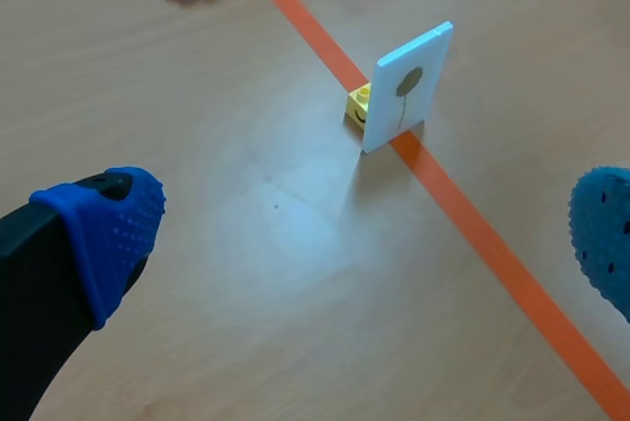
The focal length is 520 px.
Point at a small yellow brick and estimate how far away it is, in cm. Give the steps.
Pixel: (358, 99)
Opposite edges: (355, 122), (360, 87)
Size in pixels = √((360 − 355)² + (122 − 87)²) = 35 px
Actual size ≈ 2.4 cm
Depth = focal length × actual size ÷ size in pixels = 520 × 2.4 ÷ 35 = 35.7 cm
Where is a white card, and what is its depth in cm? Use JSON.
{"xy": [405, 79], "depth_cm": 30.4}
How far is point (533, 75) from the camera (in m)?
0.39
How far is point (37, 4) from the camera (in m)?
0.38
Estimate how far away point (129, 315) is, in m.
0.27
